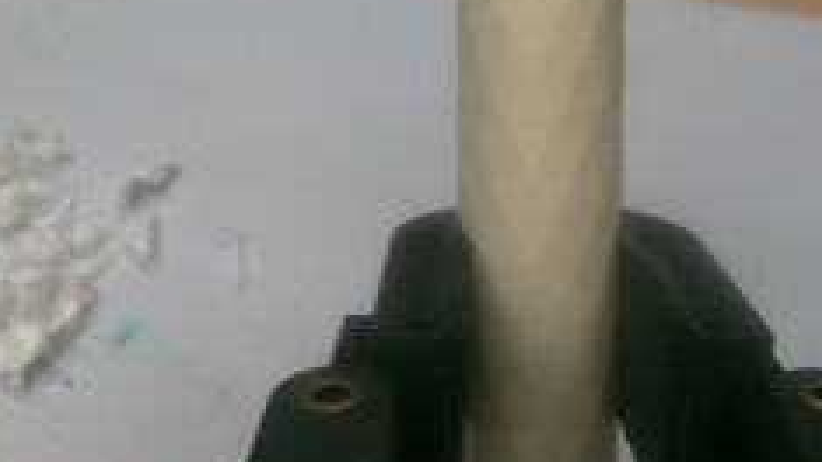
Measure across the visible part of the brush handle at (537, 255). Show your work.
Physical size ≈ 1.7 cm
Endpoints: (473, 255), (613, 255)
Apparent size = 613 − 473 = 140 px
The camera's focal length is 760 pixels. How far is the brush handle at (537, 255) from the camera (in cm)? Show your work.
Depth = focal length × physical size / apparent size = 760 × 1.7 / 140 = 9.2 cm
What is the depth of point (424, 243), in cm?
9.5
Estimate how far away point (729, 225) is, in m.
0.264
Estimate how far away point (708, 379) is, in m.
0.075
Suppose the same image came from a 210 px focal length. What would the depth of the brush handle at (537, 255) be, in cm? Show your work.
Depth = focal length × physical size / apparent size = 210 × 1.7 / 140 = 2.5 cm
